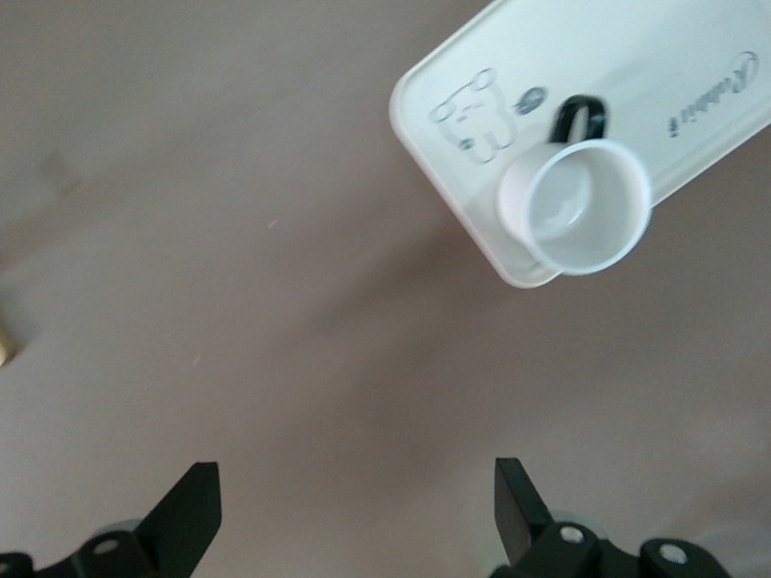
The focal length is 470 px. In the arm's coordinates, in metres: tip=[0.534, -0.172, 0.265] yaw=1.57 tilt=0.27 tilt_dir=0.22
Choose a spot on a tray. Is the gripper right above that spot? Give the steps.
Tray: at (678, 69)
Spot straight below the gripper: (357, 260)
Error right in the picture ≈ 0.275 m
Error up in the picture ≈ 0.154 m
Picture right, in the arm's axes = (cos(yaw), sin(yaw)) = (cos(1.57), sin(1.57)) = (0.001, 1.000)
Picture up, in the arm's axes = (-sin(yaw), cos(yaw)) = (-1.000, 0.001)
Move = error right * picture right + error up * picture up = 0.275 * (0.001, 1.000) + 0.154 * (-1.000, 0.001) = (-0.154, 0.275) m
Target = tip + move = (0.534, -0.172) + (-0.154, 0.275) = (0.380, 0.103) m
Distance to move = sqrt((-0.154)^2 + 0.275^2) = 0.315 m
Lined up (within 0.02 m)? 0.315 >= 0.02, so no
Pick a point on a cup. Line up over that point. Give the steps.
Cup: at (574, 199)
Spot straight below the gripper: (357, 260)
Error right in the picture ≈ 0.194 m
Error up in the picture ≈ 0.049 m
Picture right, in the arm's axes = (cos(yaw), sin(yaw)) = (cos(1.57), sin(1.57)) = (0.001, 1.000)
Picture up, in the arm's axes = (-sin(yaw), cos(yaw)) = (-1.000, 0.001)
Move = error right * picture right + error up * picture up = 0.194 * (0.001, 1.000) + 0.049 * (-1.000, 0.001) = (-0.049, 0.194) m
Target = tip + move = (0.534, -0.172) + (-0.049, 0.194) = (0.485, 0.022) m
Distance to move = sqrt((-0.049)^2 + 0.194^2) = 0.200 m
Already lined up (within 0.02 m)? 0.200 >= 0.02, so no
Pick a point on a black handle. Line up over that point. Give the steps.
Black handle: at (595, 121)
Spot straight below the gripper: (357, 260)
Error right in the picture ≈ 0.177 m
Error up in the picture ≈ 0.114 m
Picture right, in the arm's axes = (cos(yaw), sin(yaw)) = (cos(1.57), sin(1.57)) = (0.001, 1.000)
Picture up, in the arm's axes = (-sin(yaw), cos(yaw)) = (-1.000, 0.001)
Move = error right * picture right + error up * picture up = 0.177 * (0.001, 1.000) + 0.114 * (-1.000, 0.001) = (-0.114, 0.177) m
Target = tip + move = (0.534, -0.172) + (-0.114, 0.177) = (0.420, 0.005) m
Distance to move = sqrt((-0.114)^2 + 0.177^2) = 0.211 m
Already lined up (within 0.02 m)? 0.211 >= 0.02, so no
